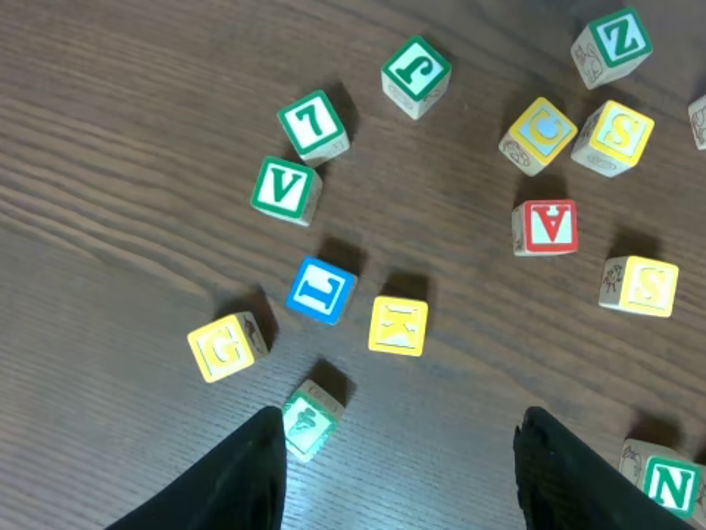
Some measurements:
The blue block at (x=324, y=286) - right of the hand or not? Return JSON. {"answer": false}
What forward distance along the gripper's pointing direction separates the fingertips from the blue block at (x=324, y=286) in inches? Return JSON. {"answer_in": 6.4}
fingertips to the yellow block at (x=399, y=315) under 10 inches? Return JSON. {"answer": true}
